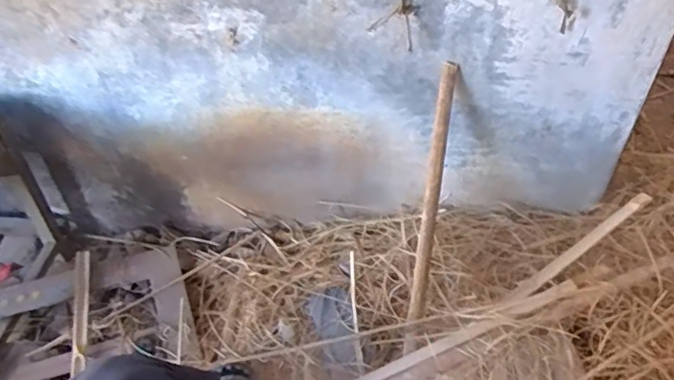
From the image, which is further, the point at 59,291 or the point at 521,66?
the point at 59,291

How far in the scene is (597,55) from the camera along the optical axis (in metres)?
0.923

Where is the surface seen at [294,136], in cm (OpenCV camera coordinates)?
(-8.1, -10.1, 108.6)

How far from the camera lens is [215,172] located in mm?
1180

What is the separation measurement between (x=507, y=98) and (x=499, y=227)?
302 mm

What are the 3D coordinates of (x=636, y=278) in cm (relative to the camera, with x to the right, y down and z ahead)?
(53.4, 15.7, 101.7)

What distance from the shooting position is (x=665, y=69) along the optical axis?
1.536m

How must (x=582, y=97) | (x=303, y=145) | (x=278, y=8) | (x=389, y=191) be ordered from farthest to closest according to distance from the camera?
(x=389, y=191) > (x=303, y=145) > (x=582, y=97) > (x=278, y=8)

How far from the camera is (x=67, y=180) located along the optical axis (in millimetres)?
1213

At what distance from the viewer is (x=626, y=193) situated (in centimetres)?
119.0

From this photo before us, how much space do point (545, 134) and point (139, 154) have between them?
31.22 inches

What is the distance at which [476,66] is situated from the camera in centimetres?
95.2

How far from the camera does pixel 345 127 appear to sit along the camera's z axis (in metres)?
1.067

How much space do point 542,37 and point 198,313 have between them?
836 mm

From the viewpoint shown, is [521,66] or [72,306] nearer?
[521,66]

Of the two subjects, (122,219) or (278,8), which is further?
(122,219)

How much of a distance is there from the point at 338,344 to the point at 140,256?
0.468 metres

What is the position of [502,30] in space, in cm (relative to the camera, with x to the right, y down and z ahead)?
(26.0, -25.2, 89.8)

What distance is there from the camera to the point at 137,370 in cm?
51.5

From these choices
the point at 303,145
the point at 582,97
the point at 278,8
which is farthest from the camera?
the point at 303,145

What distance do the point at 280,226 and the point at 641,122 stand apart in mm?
913

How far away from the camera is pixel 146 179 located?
1.208 metres

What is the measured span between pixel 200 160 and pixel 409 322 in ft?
1.701
